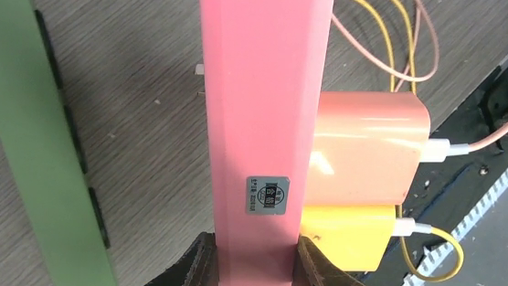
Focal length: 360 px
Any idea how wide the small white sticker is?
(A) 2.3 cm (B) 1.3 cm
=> B
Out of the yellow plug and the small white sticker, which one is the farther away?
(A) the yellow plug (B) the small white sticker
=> A
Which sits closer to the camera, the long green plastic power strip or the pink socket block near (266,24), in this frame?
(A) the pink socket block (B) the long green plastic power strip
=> A
